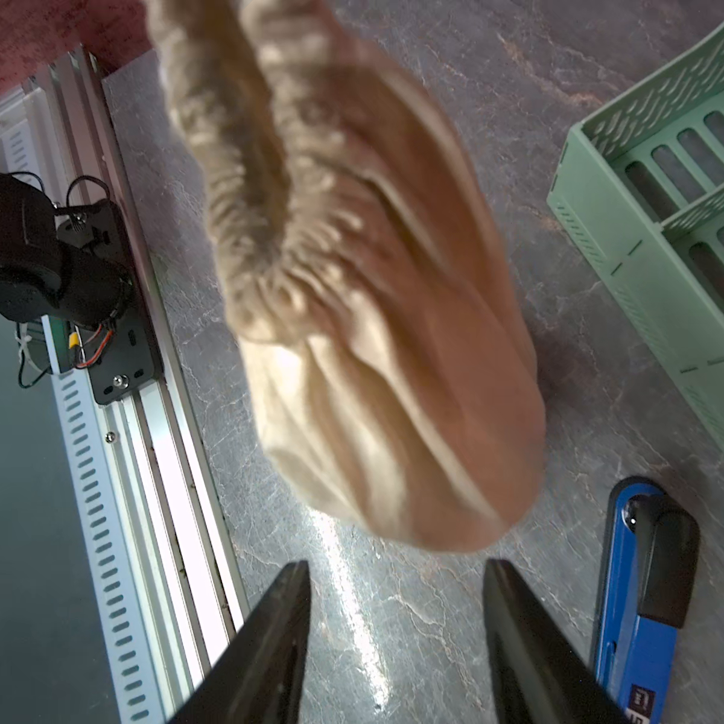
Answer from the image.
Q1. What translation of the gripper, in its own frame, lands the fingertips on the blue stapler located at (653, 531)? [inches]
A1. right 6, down 4, forward 4

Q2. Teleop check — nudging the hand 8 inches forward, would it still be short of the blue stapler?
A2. no

